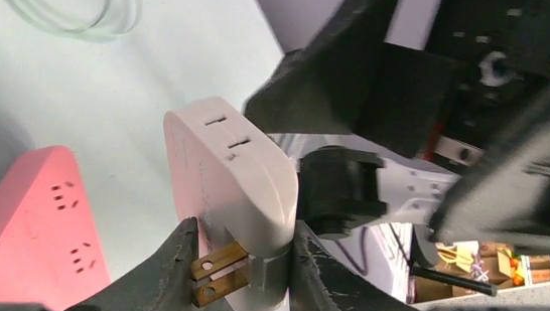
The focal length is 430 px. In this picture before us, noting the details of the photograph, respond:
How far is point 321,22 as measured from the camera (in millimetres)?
675

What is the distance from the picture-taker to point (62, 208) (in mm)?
267

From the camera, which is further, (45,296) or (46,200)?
(46,200)

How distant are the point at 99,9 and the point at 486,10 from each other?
0.308m

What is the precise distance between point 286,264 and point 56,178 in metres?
0.208

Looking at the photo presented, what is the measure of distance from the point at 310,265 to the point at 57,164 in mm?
227

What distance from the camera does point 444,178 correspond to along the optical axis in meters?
0.455

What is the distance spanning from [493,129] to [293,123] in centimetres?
9.0

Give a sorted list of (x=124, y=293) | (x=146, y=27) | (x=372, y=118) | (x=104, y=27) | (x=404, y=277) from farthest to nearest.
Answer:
(x=404, y=277) > (x=146, y=27) > (x=104, y=27) > (x=372, y=118) > (x=124, y=293)

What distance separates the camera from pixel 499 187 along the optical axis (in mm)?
126

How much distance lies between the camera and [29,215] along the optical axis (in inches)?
9.36

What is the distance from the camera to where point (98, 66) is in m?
0.359

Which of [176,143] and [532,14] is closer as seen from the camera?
[176,143]

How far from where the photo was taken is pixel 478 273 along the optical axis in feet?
12.263

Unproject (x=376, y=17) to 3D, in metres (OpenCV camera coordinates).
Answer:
(0.047, -0.065, 0.209)

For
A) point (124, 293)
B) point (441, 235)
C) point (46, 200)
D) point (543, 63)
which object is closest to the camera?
point (124, 293)

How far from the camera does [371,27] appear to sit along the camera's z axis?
0.210 metres

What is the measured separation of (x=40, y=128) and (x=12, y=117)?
21 millimetres

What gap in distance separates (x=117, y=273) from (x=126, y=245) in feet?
0.079

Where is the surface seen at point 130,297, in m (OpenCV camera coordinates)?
(-0.027, 0.027, 0.079)

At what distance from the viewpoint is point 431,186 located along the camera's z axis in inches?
17.60

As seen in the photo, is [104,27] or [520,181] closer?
[520,181]

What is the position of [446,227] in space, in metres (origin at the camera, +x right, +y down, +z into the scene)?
(0.046, 0.020, 0.118)
